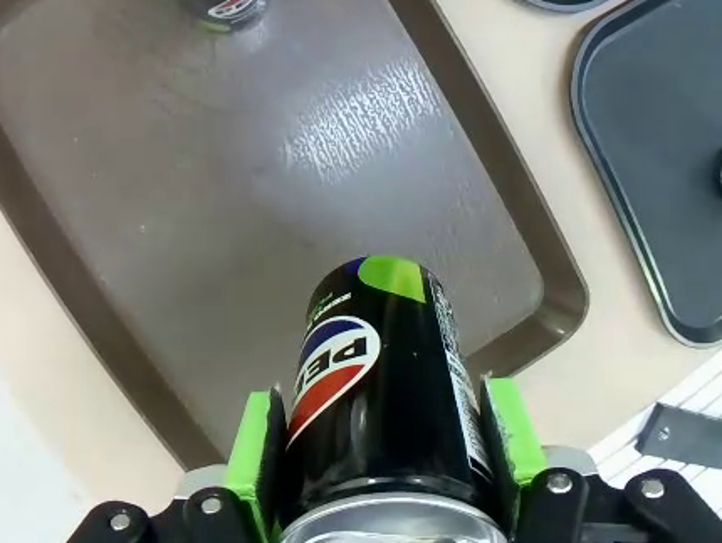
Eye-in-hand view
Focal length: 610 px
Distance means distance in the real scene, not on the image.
What distance separates the spot at (x=650, y=422) from the spot at (x=224, y=333)? Reply in plain English. The spot at (x=650, y=422) and the spot at (x=224, y=333) are 49.3 centimeters apart.
Estimate the distance from the camera to the spot at (x=224, y=333). Reply in plain English. The z-distance from the camera to the spot at (x=224, y=333) is 38.4 centimeters.
What is the Euclidean distance between the spot at (x=709, y=229) and the spot at (x=388, y=52)? Reply in plain English. The spot at (x=709, y=229) and the spot at (x=388, y=52) are 27.4 centimeters apart.
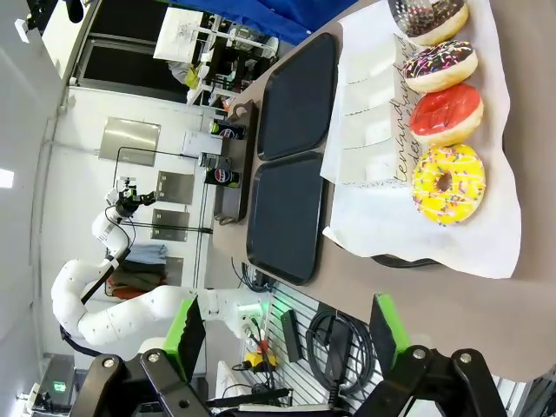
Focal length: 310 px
What distance separates the spot at (x=171, y=202) from the spot at (x=126, y=19)? Reply in plain English. The spot at (x=171, y=202) and the spot at (x=126, y=19) are 289.3 centimeters apart.
Estimate the distance from the camera to the spot at (x=189, y=69). Reply in plain English. The z-distance from the camera to the spot at (x=189, y=69) is 328.1 centimeters.
What is the Euclidean distance between the spot at (x=189, y=69) and the spot at (x=304, y=235)? Reply in plain English. The spot at (x=189, y=69) and the spot at (x=304, y=235) are 334.9 centimeters apart.
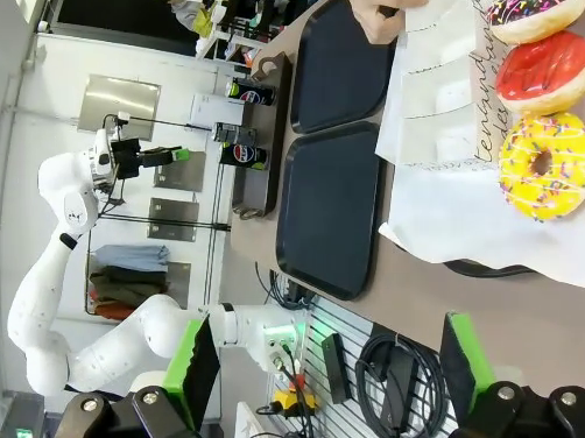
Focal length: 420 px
What distance separates the spot at (x=48, y=291) from the spot at (x=535, y=306)? Reply in plain English. The spot at (x=48, y=291) and the spot at (x=535, y=306) are 91.7 centimeters apart.
Estimate the distance from the camera to the spot at (x=97, y=14). Reply in plain English. The z-distance from the camera to the spot at (x=97, y=14) is 376.8 centimeters.
What is the Euclidean distance between the spot at (x=350, y=98) and the spot at (x=29, y=94)? Reply in plain English. The spot at (x=350, y=98) and the spot at (x=29, y=94) are 414.4 centimeters apart.
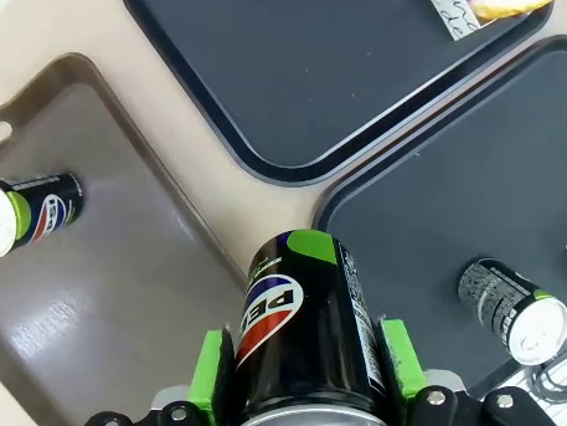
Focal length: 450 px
What distance separates the spot at (x=134, y=111) from the spot at (x=428, y=241)? Reply in plain English. The spot at (x=134, y=111) and the spot at (x=428, y=241) are 27.6 centimeters apart.
Estimate the distance from the camera to the spot at (x=295, y=118). Reply in plain English. The z-distance from the camera to the spot at (x=295, y=118) is 35.9 centimeters.
What is the Euclidean distance between the spot at (x=295, y=118) and the spot at (x=14, y=183)? Reply in plain English. The spot at (x=295, y=118) and the spot at (x=14, y=183) are 22.1 centimeters apart.
